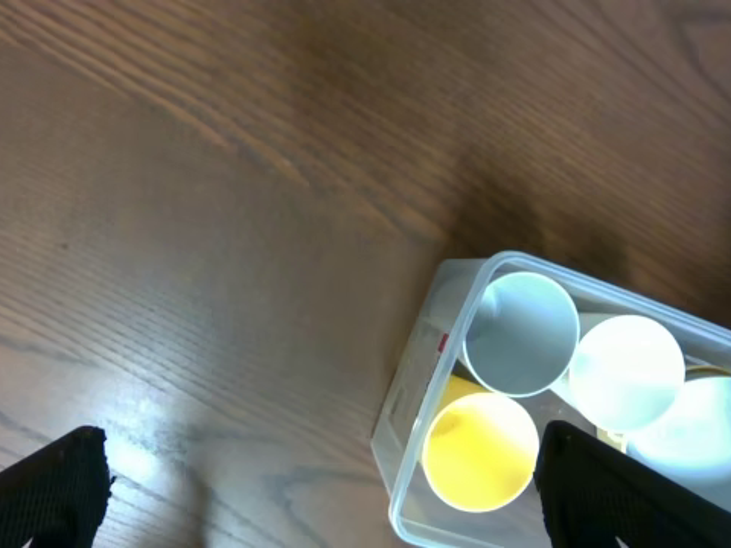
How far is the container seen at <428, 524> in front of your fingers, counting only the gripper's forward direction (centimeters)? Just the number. 14.3
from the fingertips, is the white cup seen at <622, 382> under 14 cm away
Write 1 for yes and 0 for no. 0
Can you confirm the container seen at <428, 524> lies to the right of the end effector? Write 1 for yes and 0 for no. 1
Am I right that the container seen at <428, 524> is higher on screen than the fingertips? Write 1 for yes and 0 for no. 0
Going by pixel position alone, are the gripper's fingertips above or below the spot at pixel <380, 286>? below
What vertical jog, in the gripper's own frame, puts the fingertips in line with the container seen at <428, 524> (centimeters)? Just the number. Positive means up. -21.1
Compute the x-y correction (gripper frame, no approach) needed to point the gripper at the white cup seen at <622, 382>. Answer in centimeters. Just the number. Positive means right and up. 20.0, -13.1
